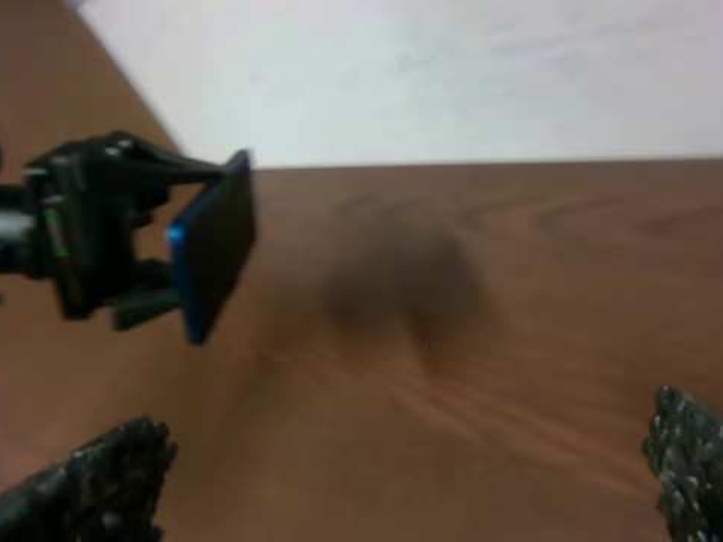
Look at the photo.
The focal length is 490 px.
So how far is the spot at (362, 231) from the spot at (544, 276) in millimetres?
254 mm
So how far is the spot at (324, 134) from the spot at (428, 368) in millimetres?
450 mm
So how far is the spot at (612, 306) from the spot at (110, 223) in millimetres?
373 mm
